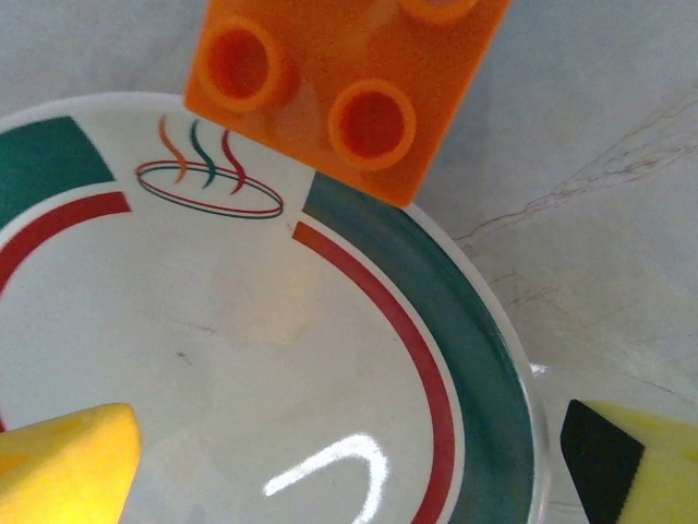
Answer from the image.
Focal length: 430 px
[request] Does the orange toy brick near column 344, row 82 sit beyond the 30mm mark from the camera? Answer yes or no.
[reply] Yes
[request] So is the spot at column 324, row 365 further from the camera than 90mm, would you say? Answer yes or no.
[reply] Yes
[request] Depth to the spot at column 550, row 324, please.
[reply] 104mm
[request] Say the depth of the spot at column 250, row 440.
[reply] 126mm
